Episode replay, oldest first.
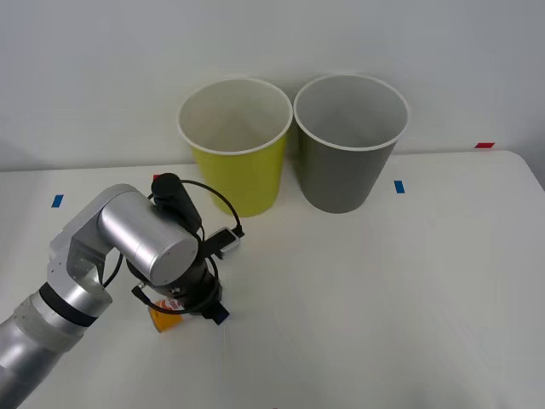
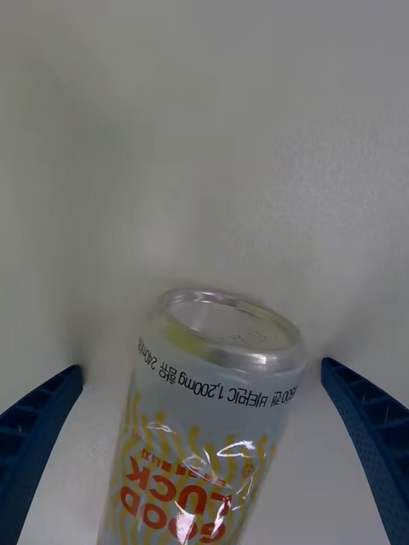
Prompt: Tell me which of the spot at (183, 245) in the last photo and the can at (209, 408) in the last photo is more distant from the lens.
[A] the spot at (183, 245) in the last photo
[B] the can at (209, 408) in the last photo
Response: A

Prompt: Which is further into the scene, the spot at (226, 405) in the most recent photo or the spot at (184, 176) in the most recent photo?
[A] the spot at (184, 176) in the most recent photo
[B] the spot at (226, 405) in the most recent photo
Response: A

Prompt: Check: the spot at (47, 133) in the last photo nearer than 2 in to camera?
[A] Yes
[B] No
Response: B

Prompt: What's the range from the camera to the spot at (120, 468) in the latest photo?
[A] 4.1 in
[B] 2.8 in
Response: A

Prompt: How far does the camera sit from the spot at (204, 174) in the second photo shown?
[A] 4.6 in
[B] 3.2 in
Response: A

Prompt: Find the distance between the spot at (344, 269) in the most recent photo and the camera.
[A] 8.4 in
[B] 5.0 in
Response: B

